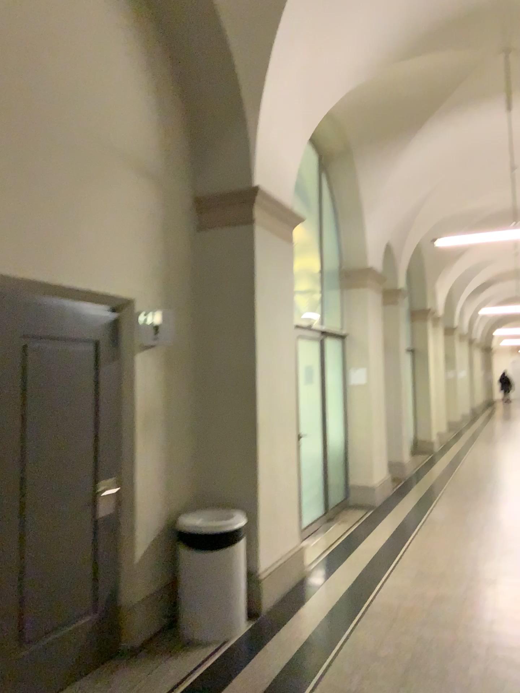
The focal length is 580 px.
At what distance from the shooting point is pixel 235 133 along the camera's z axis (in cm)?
421

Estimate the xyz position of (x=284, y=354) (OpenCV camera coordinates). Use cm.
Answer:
(21, 13, 469)

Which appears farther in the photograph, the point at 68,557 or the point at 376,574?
the point at 376,574

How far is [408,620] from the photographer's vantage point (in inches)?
156

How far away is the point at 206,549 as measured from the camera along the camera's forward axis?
3.63 m

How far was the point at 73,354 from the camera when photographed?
10.8ft

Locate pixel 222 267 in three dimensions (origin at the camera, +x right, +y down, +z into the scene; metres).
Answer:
(-0.27, -0.53, 4.29)

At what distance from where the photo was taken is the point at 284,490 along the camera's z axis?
475 centimetres

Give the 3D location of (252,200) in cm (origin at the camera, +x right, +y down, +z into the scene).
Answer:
(-5, -104, 434)

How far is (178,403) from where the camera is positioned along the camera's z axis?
419cm

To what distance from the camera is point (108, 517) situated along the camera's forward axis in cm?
350

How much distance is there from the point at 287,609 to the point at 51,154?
3460 millimetres

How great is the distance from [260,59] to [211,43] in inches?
14.0

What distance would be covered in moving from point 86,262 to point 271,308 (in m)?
1.62

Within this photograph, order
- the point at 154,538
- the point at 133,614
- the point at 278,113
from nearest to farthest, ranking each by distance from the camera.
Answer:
the point at 133,614
the point at 154,538
the point at 278,113

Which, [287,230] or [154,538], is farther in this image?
[287,230]

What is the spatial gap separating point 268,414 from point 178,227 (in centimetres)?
156

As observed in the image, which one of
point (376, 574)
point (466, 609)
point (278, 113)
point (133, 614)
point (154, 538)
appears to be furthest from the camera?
point (376, 574)

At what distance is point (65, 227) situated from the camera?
316cm

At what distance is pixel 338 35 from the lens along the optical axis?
4.50m

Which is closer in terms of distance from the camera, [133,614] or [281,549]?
[133,614]

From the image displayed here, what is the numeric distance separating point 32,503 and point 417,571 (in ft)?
11.0

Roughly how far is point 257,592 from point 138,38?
3.92m
